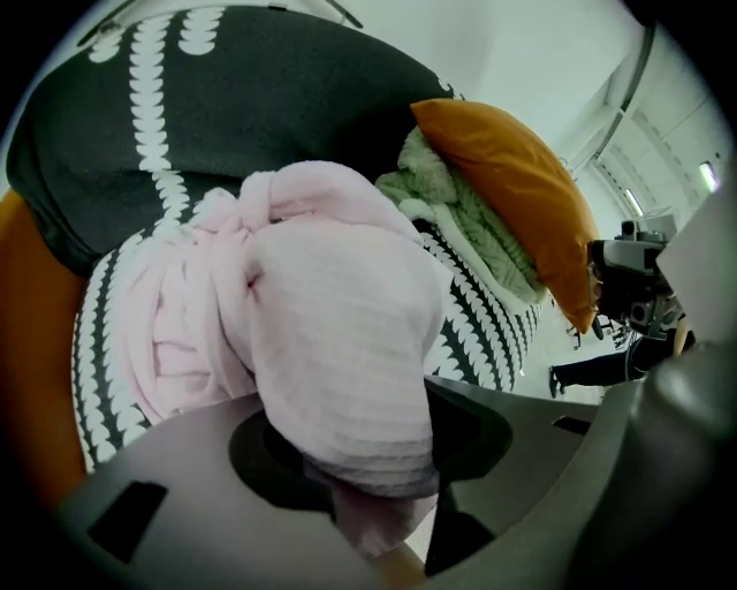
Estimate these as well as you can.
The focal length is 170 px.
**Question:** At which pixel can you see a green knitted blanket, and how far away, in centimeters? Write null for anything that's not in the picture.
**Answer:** (461, 218), 32.0 cm

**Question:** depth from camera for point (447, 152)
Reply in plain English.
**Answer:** I'd estimate 24.0 cm.

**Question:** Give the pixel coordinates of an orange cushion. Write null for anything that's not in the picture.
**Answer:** (507, 183)

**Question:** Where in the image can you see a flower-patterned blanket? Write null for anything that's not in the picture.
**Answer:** null

